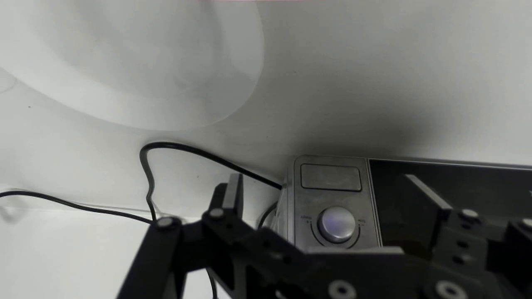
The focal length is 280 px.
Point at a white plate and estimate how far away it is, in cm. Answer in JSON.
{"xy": [166, 100], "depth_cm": 24.7}
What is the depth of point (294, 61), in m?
0.208
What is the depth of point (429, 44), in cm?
19.1
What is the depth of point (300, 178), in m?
0.284
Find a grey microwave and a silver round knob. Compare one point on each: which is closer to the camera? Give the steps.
Grey microwave: pixel (328, 177), depth ≈ 28.5 cm
Silver round knob: pixel (336, 225), depth ≈ 25.1 cm
Depths: 25.1 < 28.5
Closer: silver round knob
